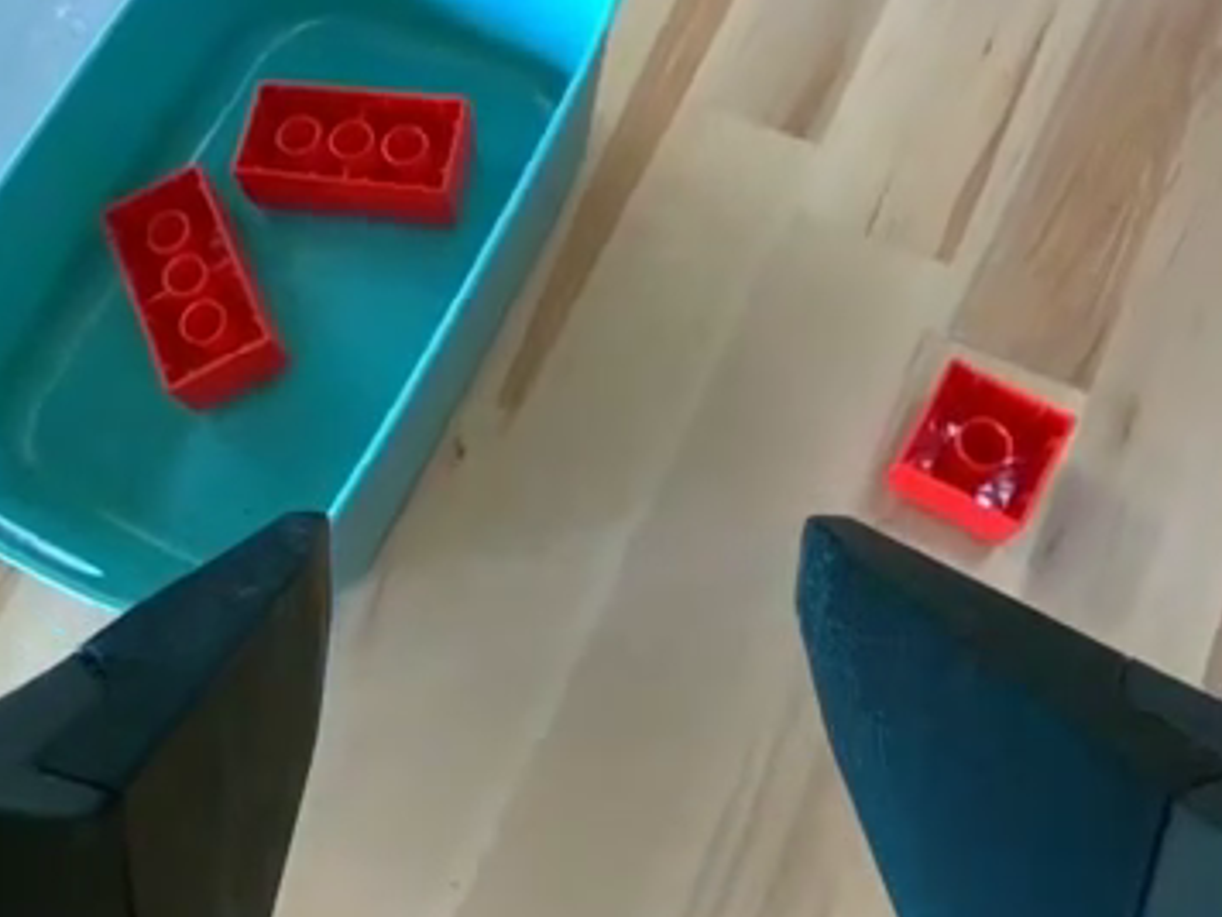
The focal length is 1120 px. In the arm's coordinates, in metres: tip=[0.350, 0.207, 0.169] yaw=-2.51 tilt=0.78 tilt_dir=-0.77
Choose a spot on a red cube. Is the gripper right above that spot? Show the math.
Red cube: pixel (983, 448)
Spot straight below the gripper: (645, 749)
Gap right in the image ~ 0.086 m
Gap up in the image ~ 0.066 m
Image right, in the arm's axes = (cos(yaw), sin(yaw)) = (cos(-2.51), sin(-2.51)) = (-0.807, -0.590)
Image up, in the arm's axes = (-sin(yaw), cos(yaw)) = (0.590, -0.807)
Move = gap right * image right + gap up * image up = 0.086 * (-0.807, -0.590) + 0.066 * (0.590, -0.807) = (-0.030, -0.104) m
New position = tip + move = (0.350, 0.207) + (-0.030, -0.104) = (0.320, 0.103) m
Distance to move = sqrt((-0.030)**2 + (-0.104)**2) = 0.108 m
Lined up (within 0.02 m)? 0.108 >= 0.02, so no
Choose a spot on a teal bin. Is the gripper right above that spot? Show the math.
Teal bin: pixel (406, 60)
Spot straight below the gripper: (645, 749)
Gap right in the image ~ -0.062 m
Gap up in the image ~ 0.204 m
Image right, in the arm's axes = (cos(yaw), sin(yaw)) = (cos(-2.51), sin(-2.51)) = (-0.807, -0.590)
Image up, in the arm's axes = (-sin(yaw), cos(yaw)) = (0.590, -0.807)
Move = gap right * image right + gap up * image up = -0.062 * (-0.807, -0.590) + 0.204 * (0.590, -0.807) = (0.170, -0.128) m
New position = tip + move = (0.350, 0.207) + (0.170, -0.128) = (0.520, 0.079) m
Distance to move = sqrt(0.170**2 + (-0.128)**2) = 0.213 m
Lined up (within 0.02 m)? 0.213 >= 0.02, so no
